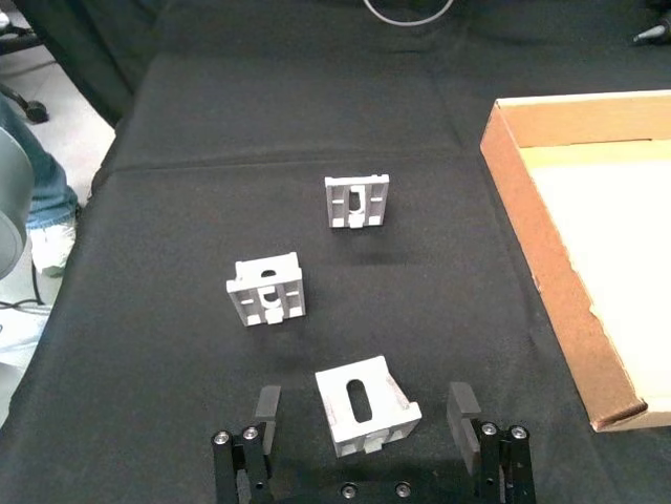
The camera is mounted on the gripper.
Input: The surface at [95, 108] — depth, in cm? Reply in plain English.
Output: Depth: 122.1 centimetres.
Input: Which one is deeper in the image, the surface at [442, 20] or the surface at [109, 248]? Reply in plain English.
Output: The surface at [442, 20], I'd say.
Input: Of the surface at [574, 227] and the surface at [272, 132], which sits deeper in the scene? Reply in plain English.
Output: I think the surface at [272, 132].
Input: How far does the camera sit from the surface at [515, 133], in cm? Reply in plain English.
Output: 28.9 centimetres or so.
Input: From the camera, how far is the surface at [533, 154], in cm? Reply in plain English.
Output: Depth: 29.7 centimetres.
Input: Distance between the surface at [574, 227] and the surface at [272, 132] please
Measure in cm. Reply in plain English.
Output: Approximately 21.9 centimetres.
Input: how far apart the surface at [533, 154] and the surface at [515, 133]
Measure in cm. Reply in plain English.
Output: The distance is about 2.3 centimetres.
